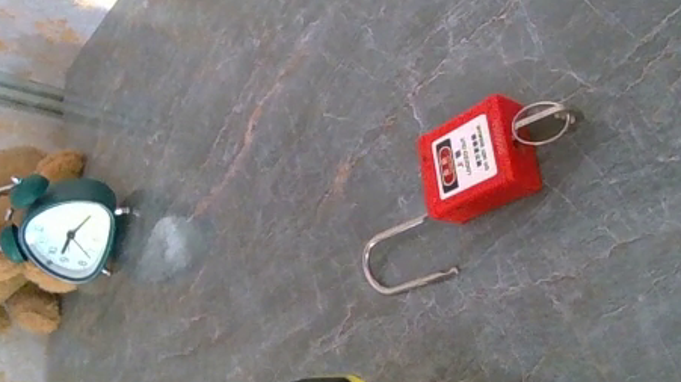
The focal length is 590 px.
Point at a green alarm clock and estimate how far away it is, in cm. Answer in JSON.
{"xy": [65, 231], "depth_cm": 52.9}
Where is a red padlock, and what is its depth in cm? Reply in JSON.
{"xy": [479, 163], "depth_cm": 23.5}
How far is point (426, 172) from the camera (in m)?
0.26
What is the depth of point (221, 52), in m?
0.46
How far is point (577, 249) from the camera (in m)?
0.22
